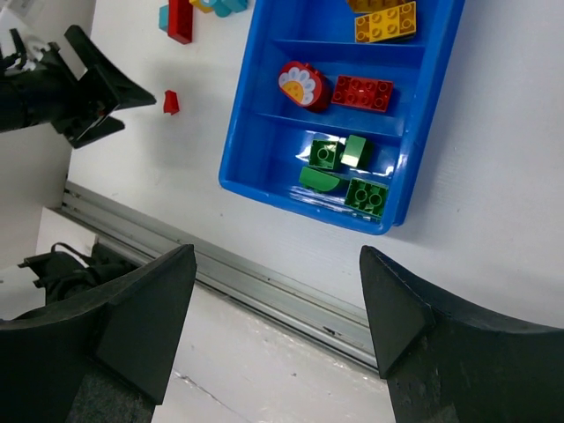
how much further back is the tray near (256, 106) compared to the spot at (152, 292)
(in centimeters)

29.1

I want to know how far the metal rail near (265, 285) is from the camera. (in centimeters)

46.7

Next: the spot at (347, 87) or the spot at (293, 263), which is closer to the camera?

spot at (347, 87)

In this image, which is closer: the spot at (134, 144) or the spot at (285, 20)?

spot at (285, 20)

From the camera's viewpoint, is the spot at (515, 144) closer in than the spot at (352, 38)?

yes

